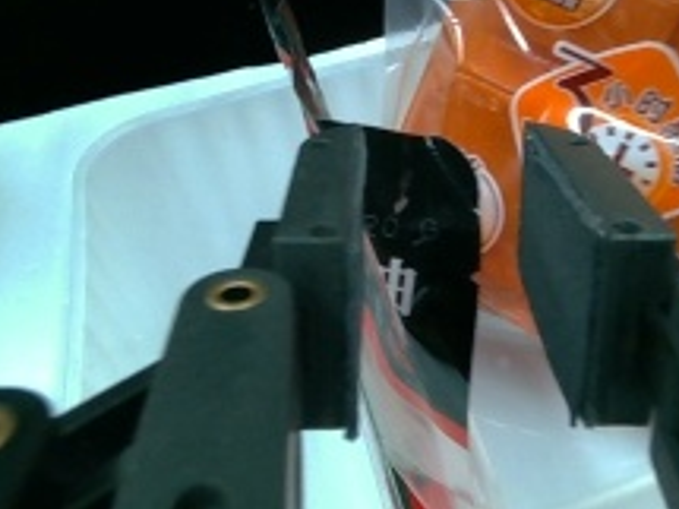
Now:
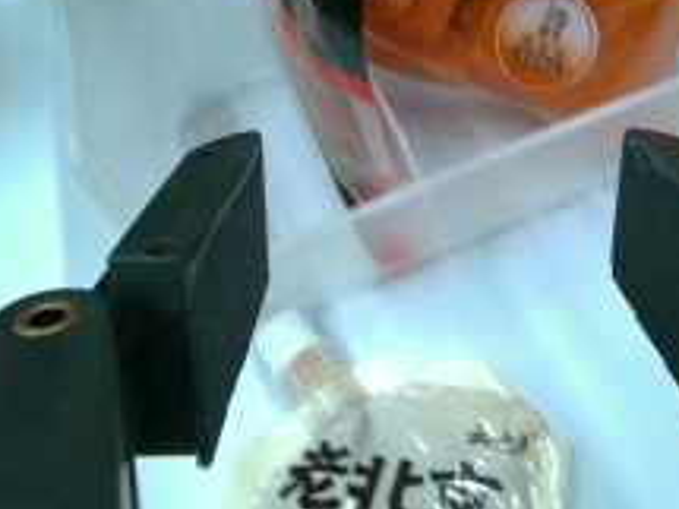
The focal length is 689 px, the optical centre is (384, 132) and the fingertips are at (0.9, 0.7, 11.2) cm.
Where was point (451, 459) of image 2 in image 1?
out of view
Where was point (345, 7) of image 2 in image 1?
[449, 337]
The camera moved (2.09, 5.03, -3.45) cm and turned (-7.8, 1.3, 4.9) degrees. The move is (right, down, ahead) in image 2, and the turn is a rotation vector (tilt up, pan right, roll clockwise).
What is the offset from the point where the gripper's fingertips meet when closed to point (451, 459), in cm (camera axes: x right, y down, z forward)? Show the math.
Match in image 1: out of view, so can't triangulate
Depth by eye ≈ 18.5 cm
Right of the camera = (x - centre x) · depth / focal length = (451 - 384) · 18.5 / 689 = 1.8 cm
Down from the camera = (y - centre y) · depth / focal length = (459 - 132) · 18.5 / 689 = 8.8 cm
From the fingertips = (right, down, depth) - fingertips = (1.8, 8.8, 18.5) - (0.9, 0.7, 11.2) = (0.9, 8.1, 7.3) cm
Would the fingertips close on that exact spot? no
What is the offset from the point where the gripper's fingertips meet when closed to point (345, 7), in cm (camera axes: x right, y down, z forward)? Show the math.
Match in image 1: (449, 337)
Lens distortion: small
Without the rotation = (449, 337) rotated by (7.8, -1.3, -4.9) degrees = (444, 233)
Shift in y = 233 - 7 = 226 px
Pixels from centre = 233 - 132 = 101 px
Depth = (focal length · move down - pixels from centre · move ahead) / shift = (689 · 5.03 - 101 · (-3.45)) / 226 = (3465.67 - (-348.45)) / 226 = 3814.12 / 226 = 16.9 cm
Right of the camera = (x - centre x) · depth / focal length = (345 - 384) · 16.9 / 689 = -1.0 cm
Down from the camera = (y - centre y) · depth / focal length = (7 - 132) · 16.9 / 689 = -3.1 cm
From the fingertips = (right, down, depth) - fingertips = (-1.0, -3.1, 16.9) - (0.9, 0.7, 11.2) = (-1.9, -3.8, 5.7) cm
Would the fingertips close on that exact spot? no
